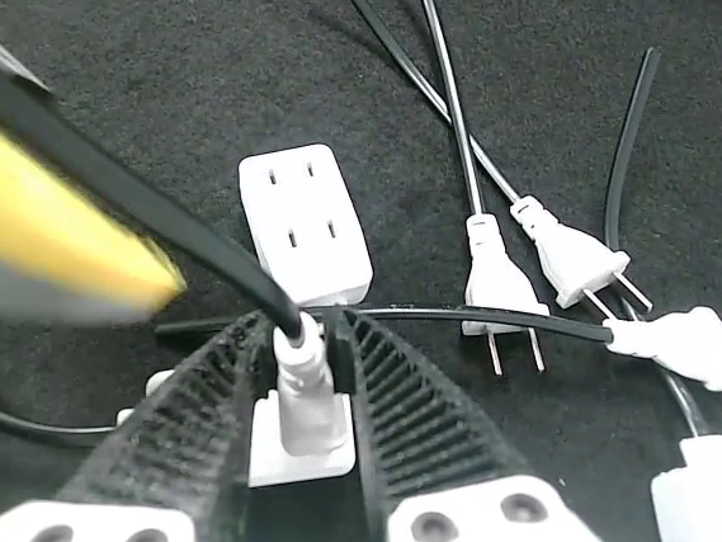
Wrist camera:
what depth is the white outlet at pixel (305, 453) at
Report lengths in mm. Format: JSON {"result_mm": 136}
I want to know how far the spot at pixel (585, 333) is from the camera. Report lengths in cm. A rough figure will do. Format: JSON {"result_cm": 16}
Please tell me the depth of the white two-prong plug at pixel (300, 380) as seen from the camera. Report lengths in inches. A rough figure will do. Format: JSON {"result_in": 5}
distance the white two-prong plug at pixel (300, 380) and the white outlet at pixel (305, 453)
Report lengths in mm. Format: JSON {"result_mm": 25}
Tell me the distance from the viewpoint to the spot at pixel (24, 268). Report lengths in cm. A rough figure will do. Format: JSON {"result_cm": 9}
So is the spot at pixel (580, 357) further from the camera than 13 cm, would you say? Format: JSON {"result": true}
